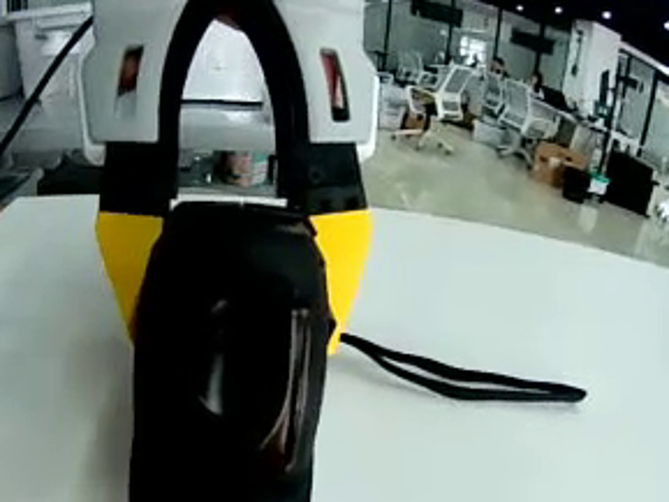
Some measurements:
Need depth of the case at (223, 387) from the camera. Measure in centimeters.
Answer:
9.9 centimeters
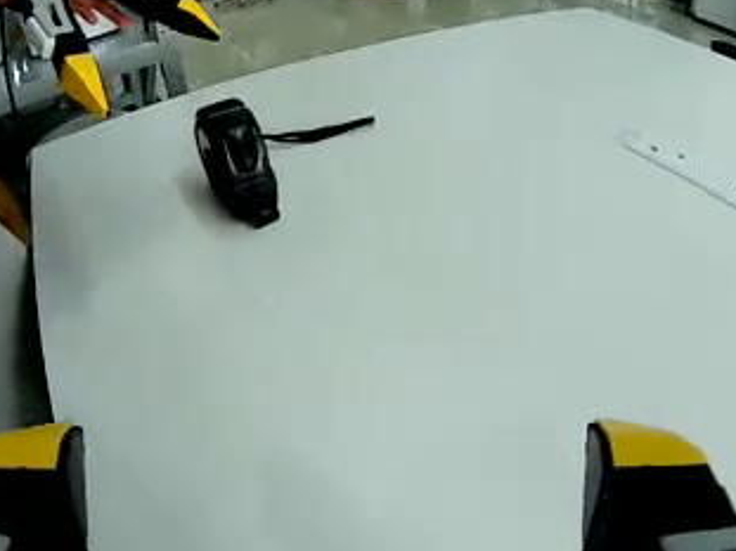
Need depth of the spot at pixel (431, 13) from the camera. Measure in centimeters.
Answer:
371.3 centimeters
